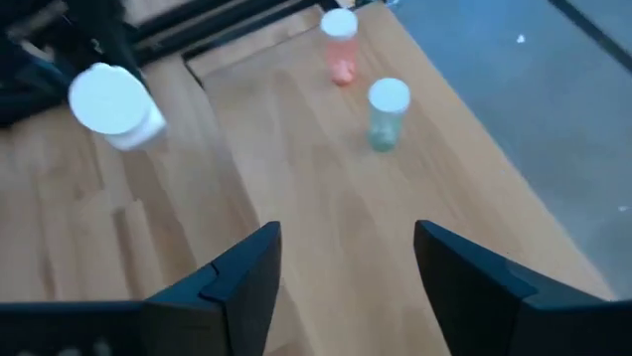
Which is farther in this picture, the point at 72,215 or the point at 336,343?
the point at 72,215

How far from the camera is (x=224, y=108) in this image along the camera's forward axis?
29.7 centimetres

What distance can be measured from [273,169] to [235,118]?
64mm

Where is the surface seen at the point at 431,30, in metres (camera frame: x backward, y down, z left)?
(-1.543, -0.716, -0.562)

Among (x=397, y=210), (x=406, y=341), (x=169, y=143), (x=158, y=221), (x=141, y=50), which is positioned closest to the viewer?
(x=406, y=341)

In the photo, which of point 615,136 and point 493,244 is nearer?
point 493,244

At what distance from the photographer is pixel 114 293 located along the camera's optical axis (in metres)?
0.398

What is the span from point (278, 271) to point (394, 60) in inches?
10.06

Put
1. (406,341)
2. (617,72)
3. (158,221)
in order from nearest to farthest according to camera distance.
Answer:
(406,341)
(158,221)
(617,72)

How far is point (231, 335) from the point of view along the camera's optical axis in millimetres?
63

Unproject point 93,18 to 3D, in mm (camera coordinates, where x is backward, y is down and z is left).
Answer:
(-480, -236, 329)

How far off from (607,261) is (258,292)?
4.697 ft

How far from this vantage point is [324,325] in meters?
0.222

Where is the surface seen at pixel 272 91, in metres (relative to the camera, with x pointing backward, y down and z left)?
(-0.298, -0.079, 0.040)

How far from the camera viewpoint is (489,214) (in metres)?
0.237

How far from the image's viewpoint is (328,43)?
24.8 cm

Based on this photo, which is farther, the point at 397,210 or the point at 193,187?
the point at 193,187

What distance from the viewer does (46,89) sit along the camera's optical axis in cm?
50.3

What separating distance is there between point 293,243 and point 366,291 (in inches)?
2.50

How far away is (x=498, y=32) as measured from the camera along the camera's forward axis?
1.492m

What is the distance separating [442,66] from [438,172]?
1388 mm

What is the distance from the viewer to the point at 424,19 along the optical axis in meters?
1.572

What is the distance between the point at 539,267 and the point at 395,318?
10.7cm
